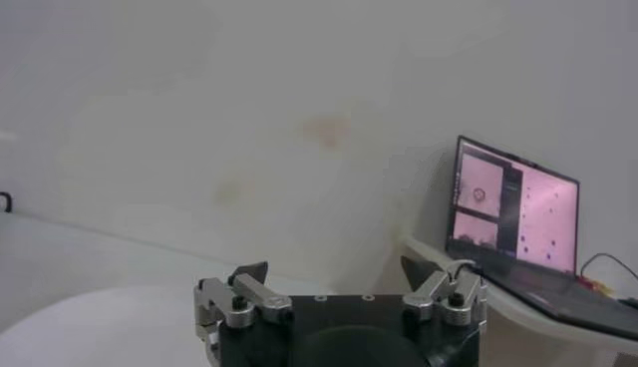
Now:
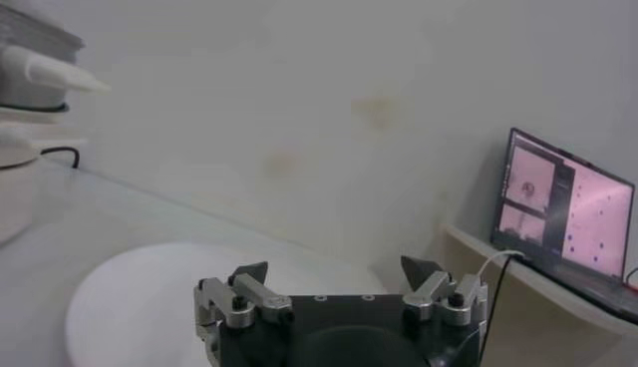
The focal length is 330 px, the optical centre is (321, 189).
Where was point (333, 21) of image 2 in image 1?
[272, 44]
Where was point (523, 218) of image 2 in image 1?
[476, 224]
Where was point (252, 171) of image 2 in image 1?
[202, 199]
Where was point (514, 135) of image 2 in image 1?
[462, 142]
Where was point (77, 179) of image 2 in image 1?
[12, 223]
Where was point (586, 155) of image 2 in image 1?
[536, 156]
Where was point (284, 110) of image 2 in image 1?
[230, 135]
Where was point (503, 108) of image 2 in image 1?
[449, 117]
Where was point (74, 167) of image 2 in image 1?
[7, 211]
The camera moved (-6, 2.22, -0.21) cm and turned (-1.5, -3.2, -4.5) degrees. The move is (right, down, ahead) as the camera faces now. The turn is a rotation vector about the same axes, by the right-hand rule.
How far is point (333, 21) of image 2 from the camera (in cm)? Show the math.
Same point in image 1: (272, 44)
Lens distortion: small
With the camera's turn undone = (272, 44) rotated by (1.5, 3.2, 4.5) degrees = (302, 32)
Shift in x = 302 - 333 = -31 px
Pixels from centre = 302 - 321 = -19 px
Depth = (focal length * move right - pixels from centre * move ahead) / shift = (330 * (-6) - (-19) * (-0.21)) / (-31) = (-1980 - 3.99) / (-31) = -1983.99 / (-31) = 64.0 cm
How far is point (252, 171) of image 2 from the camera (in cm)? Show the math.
Same point in image 1: (202, 199)
Lens distortion: small
With the camera's turn undone = (202, 199) rotated by (1.5, 3.2, 4.5) degrees = (222, 182)
Shift in x = 222 - 252 = -30 px
Pixels from centre = 222 - 321 = -99 px
Depth = (focal length * move right - pixels from centre * move ahead) / shift = (330 * (-6) - (-99) * (-0.21)) / (-30) = (-1980 - 20.79) / (-30) = -2000.79 / (-30) = 66.7 cm
